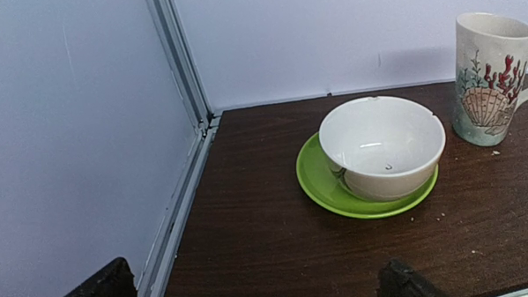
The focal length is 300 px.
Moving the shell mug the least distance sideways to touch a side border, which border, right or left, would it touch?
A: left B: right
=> B: right
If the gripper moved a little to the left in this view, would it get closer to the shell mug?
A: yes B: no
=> B: no
